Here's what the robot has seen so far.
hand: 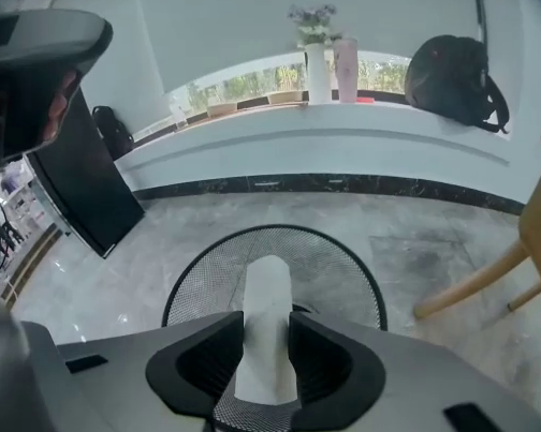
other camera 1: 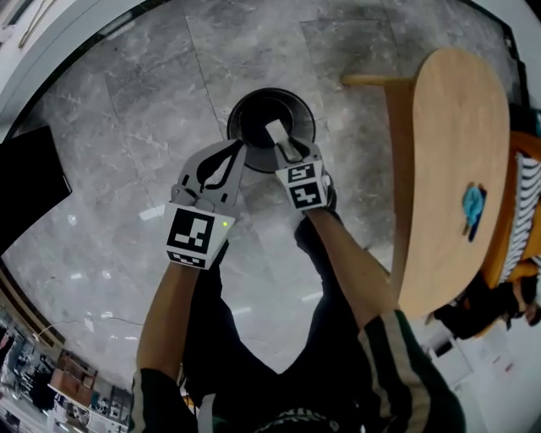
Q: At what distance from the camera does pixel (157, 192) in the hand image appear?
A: 103.7 centimetres.
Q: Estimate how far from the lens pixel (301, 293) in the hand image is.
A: 39.8 centimetres.
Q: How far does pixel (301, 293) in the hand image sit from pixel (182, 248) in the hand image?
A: 50.9 centimetres.
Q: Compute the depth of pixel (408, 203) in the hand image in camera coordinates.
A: 60.6 centimetres.
